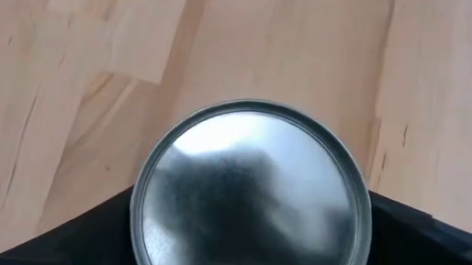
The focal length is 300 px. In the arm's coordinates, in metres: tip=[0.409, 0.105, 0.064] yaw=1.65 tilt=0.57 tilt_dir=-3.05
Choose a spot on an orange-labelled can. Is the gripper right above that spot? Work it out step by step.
Orange-labelled can: pixel (250, 203)
Going straight down, the gripper lands at: (247, 192)
Gap right in the image ≈ -0.002 m
Gap up in the image ≈ -0.005 m
Image right, in the arm's axes = (cos(yaw), sin(yaw)) = (cos(1.65), sin(1.65)) = (-0.079, 0.997)
Image up, in the arm's axes = (-sin(yaw), cos(yaw)) = (-0.997, -0.079)
Move = gap right × image right + gap up × image up = -0.002 × (-0.079, 0.997) + (-0.005) × (-0.997, -0.079) = (0.005, -0.002) m
Goal = tip + move = (0.409, 0.105) + (0.005, -0.002) = (0.414, 0.103) m
Length of the move = √(0.005² + (-0.002)²) = 0.005 m
Lined up (within 0.02 m)? 0.005 < 0.02, so yes
